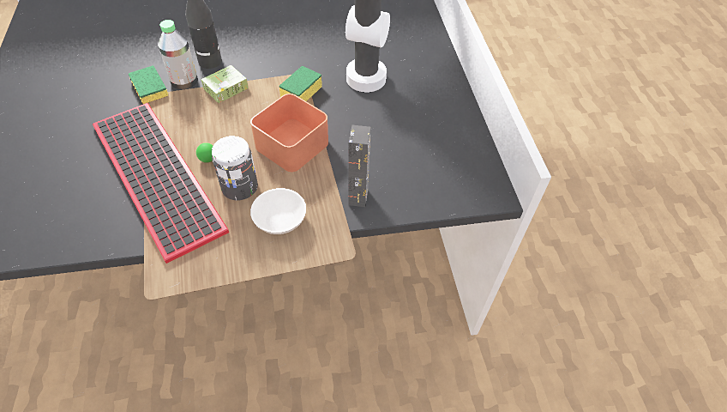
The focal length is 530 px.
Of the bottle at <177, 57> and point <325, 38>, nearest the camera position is the bottle at <177, 57>.
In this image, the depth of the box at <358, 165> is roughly 997mm.
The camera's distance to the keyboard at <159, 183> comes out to 1101mm.
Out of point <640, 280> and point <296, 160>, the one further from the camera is point <640, 280>.
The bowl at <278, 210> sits 1081mm from the camera.
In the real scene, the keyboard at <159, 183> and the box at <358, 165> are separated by 427mm, point to point.
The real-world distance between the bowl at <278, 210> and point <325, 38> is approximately 594mm.
